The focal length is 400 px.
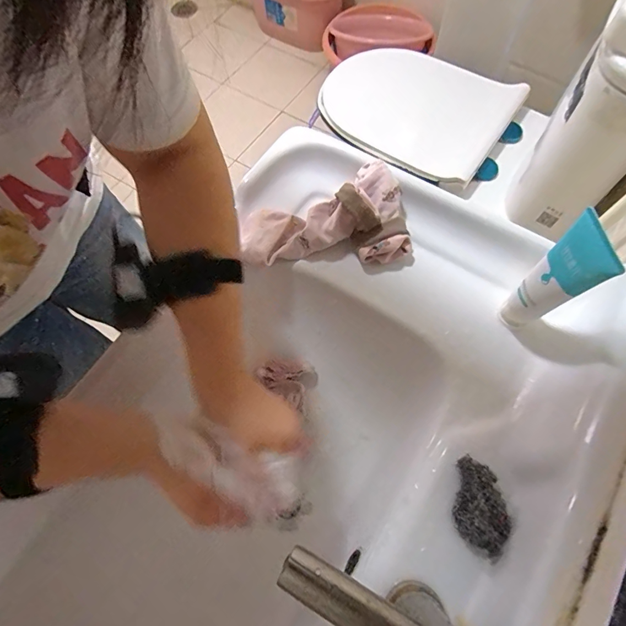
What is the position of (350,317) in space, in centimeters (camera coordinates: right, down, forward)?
(4.7, 0.5, 50.5)

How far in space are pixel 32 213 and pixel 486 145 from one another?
1127mm

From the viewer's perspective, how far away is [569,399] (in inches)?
15.31

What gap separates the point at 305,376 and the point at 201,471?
24.3 cm

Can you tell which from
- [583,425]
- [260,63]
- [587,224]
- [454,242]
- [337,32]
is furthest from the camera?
[260,63]

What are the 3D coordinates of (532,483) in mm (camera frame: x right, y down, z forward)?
(203, 158, 373)

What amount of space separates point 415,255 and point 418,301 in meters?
0.06

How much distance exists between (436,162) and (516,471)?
1.01 meters

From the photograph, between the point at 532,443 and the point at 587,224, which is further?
the point at 532,443

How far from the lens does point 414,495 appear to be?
418 millimetres

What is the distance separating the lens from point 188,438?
0.32m

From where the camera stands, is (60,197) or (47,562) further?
(47,562)

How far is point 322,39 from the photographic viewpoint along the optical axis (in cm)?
155.3

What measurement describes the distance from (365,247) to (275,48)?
1820mm

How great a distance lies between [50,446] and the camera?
0.981 feet

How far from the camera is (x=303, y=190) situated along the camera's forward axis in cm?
53.2

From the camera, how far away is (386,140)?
1182mm

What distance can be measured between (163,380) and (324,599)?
0.652 feet

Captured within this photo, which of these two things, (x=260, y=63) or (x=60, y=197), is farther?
(x=260, y=63)

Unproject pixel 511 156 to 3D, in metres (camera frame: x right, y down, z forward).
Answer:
(0.484, -0.382, 0.980)

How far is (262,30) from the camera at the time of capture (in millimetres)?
1916

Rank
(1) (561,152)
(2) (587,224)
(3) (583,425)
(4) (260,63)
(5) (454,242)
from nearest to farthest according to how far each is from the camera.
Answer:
1. (2) (587,224)
2. (3) (583,425)
3. (5) (454,242)
4. (1) (561,152)
5. (4) (260,63)

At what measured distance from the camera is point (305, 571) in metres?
0.28
